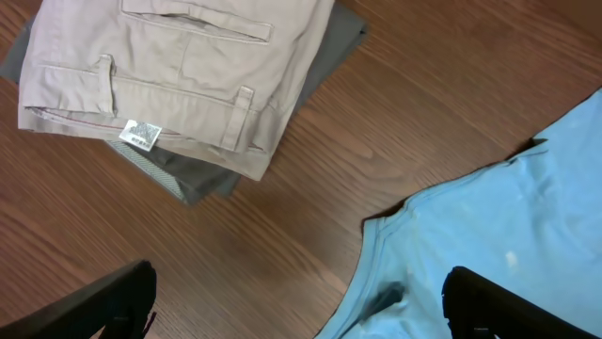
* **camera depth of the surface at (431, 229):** 30.9 centimeters.
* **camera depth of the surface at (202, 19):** 27.4 centimeters.
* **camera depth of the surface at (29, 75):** 28.0 centimeters.
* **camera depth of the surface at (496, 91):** 32.7 centimeters.
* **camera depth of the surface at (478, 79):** 32.9 centimeters.
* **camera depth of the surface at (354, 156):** 32.1 centimeters.
